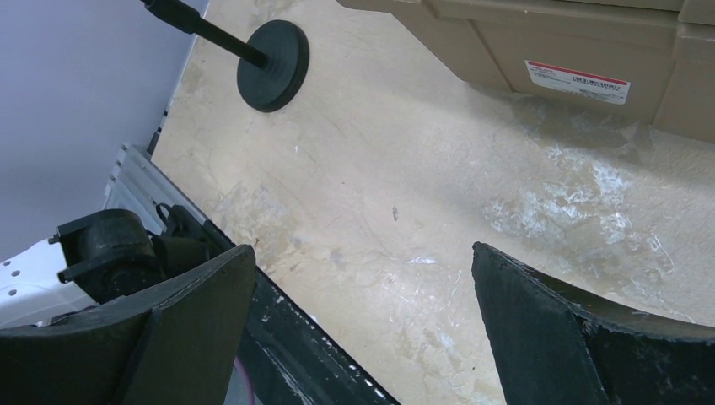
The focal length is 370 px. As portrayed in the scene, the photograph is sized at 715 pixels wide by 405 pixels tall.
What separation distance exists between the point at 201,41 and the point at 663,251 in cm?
60.1

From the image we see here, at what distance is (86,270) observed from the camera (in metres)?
0.328

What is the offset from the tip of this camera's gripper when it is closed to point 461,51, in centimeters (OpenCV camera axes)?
(6.4, -12.6, 8.4)

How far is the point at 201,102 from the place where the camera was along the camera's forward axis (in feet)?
1.721

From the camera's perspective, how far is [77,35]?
1.655ft

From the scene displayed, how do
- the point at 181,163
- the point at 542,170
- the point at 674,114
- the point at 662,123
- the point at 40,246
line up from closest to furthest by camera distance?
1. the point at 674,114
2. the point at 662,123
3. the point at 542,170
4. the point at 40,246
5. the point at 181,163

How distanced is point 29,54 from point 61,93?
5.7 centimetres

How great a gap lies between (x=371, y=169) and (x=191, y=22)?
0.732ft

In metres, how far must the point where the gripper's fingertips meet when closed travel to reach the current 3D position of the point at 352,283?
0.213

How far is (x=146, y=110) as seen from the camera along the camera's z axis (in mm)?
613

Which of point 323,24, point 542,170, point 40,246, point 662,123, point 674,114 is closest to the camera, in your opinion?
point 674,114

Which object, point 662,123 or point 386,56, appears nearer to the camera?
point 662,123

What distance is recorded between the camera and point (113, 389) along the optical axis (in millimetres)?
67

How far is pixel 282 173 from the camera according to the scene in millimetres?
421

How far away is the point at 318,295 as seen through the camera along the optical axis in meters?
0.376

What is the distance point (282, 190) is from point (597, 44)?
1.084ft

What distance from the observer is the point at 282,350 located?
0.391 m

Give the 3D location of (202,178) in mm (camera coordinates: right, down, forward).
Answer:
(-224, -40, 505)

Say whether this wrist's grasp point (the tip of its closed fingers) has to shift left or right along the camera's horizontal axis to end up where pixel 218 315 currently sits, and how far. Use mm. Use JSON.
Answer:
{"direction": "left", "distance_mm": 43}

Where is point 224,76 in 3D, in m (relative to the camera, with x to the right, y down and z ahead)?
(-0.192, -0.180, 0.500)

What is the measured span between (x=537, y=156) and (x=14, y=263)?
46.2cm

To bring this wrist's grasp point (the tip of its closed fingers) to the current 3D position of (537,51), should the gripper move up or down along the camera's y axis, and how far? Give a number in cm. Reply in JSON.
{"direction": "up", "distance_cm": 10.7}

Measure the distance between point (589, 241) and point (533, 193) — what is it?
0.050 m

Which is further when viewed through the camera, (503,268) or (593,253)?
(593,253)

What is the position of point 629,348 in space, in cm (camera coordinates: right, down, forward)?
(4.5, 2.4, 6.1)

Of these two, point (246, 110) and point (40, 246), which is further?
point (246, 110)

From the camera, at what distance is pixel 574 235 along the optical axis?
0.258 metres
